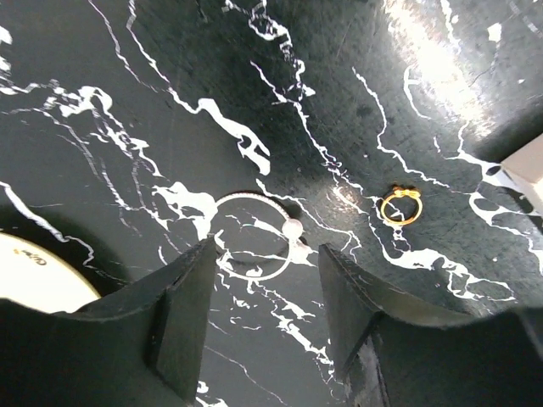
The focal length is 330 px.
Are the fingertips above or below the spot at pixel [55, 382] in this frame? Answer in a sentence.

The fingertips appear above the spot at pixel [55, 382] in the frame.

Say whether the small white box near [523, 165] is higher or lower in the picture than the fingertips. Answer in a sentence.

In the picture, the small white box near [523, 165] appears higher than the fingertips.

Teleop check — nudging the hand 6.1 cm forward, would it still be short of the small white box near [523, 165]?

No

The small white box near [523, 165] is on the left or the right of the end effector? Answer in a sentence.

Relative to the gripper, the small white box near [523, 165] is on the right.

